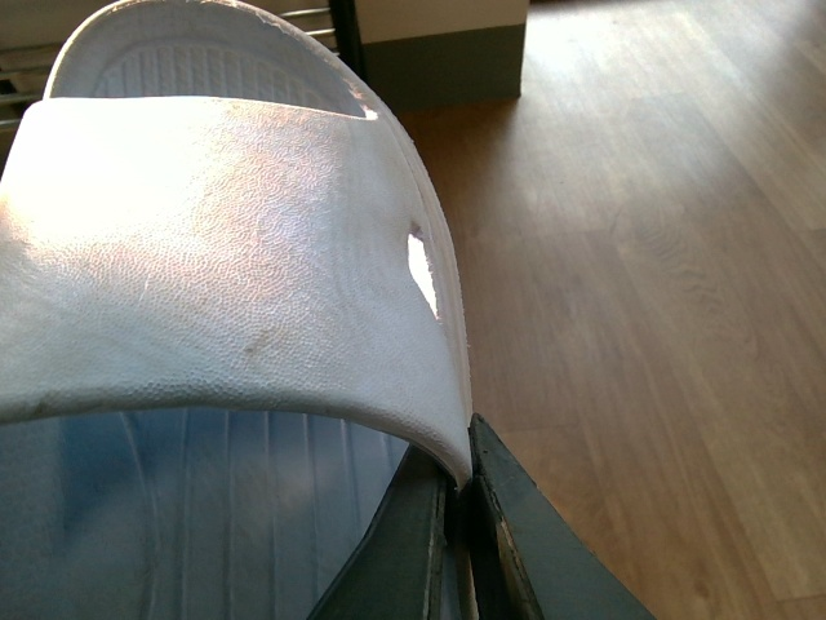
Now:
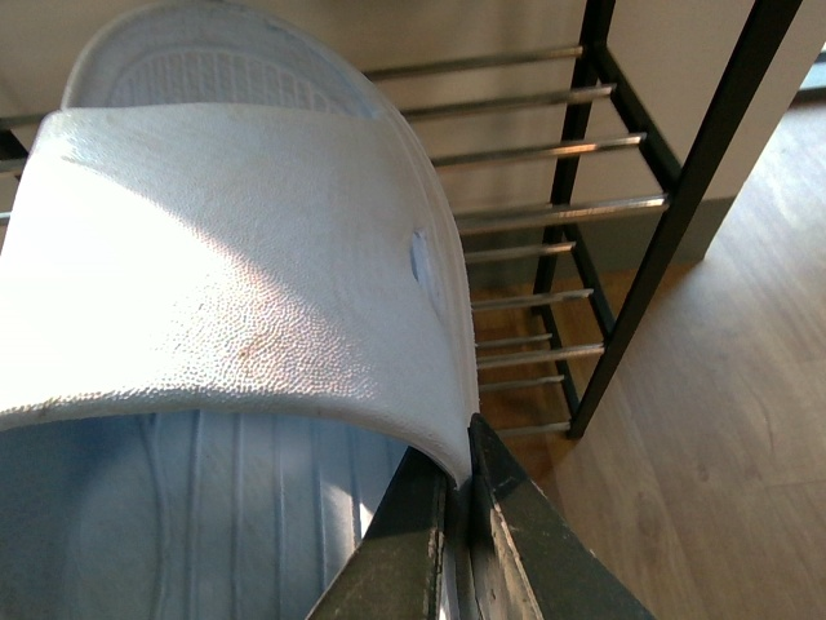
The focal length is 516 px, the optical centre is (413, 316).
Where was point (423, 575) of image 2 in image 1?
on the gripper
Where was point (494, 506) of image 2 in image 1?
on the gripper
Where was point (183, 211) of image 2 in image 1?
moved
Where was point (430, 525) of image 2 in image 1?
on the gripper
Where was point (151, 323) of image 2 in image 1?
moved
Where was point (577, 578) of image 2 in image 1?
on the gripper
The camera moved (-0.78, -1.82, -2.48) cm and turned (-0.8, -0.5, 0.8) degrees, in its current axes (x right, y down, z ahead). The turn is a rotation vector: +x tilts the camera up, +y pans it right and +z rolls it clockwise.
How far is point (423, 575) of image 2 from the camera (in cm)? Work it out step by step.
Match in image 1: it moves with the camera, so can't triangulate
Estimated depth ≈ 6.0 cm
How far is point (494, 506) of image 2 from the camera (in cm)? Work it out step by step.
Match in image 1: it moves with the camera, so can't triangulate
Estimated depth ≈ 7.2 cm
